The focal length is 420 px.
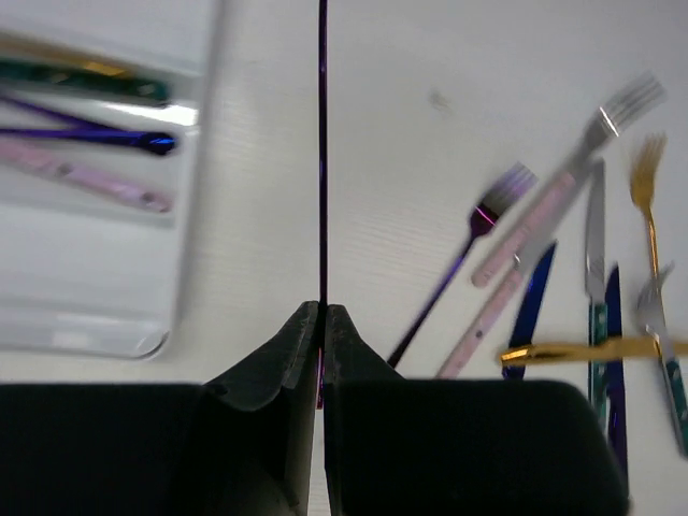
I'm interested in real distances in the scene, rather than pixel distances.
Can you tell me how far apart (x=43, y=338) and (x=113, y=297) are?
0.047m

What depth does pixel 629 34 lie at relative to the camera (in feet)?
1.115

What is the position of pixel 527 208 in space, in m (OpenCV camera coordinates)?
(0.148, -0.045, 0.329)

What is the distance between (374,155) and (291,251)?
0.088 metres

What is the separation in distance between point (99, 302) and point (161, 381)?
63 millimetres

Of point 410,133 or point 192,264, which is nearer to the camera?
point 192,264

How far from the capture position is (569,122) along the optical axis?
1.092 ft

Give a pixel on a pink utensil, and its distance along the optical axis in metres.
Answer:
(91,181), 0.244 metres

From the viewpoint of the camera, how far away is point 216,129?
266mm

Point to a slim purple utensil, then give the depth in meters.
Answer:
(321, 162), 0.285 meters

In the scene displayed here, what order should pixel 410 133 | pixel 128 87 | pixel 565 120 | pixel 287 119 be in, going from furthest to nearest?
pixel 565 120 > pixel 410 133 > pixel 287 119 > pixel 128 87

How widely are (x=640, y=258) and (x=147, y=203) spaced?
39.7cm

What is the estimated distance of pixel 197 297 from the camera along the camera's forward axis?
273 mm

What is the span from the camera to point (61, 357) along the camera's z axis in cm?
25.6

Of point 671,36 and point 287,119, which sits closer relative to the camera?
point 287,119

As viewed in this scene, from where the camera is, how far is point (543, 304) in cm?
34.2

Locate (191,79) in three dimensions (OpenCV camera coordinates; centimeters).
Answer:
(-9.0, -11.3, 25.4)

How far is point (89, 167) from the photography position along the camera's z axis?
244mm

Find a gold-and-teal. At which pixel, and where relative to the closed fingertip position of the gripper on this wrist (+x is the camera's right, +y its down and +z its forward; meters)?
[86, 77], offset (-0.138, -0.123, 0.086)

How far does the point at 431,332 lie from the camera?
12.54 inches
